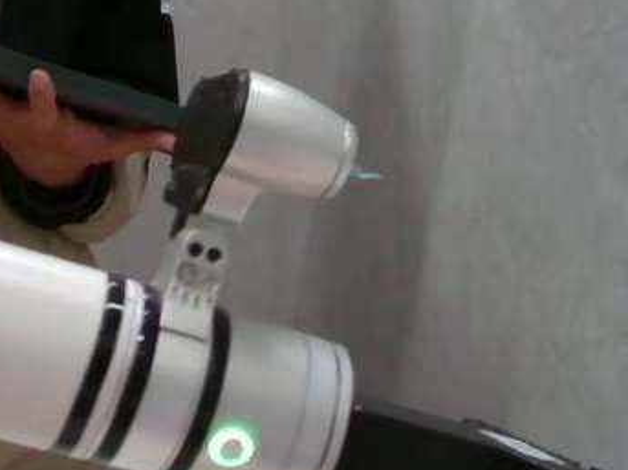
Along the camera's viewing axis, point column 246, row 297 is 66.0 inches out.
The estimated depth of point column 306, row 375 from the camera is 13.5 inches.
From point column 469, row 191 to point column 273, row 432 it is 29.8 inches.
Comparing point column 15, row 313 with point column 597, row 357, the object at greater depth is point column 597, row 357.
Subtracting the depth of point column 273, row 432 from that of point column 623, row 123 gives 20.2 inches.
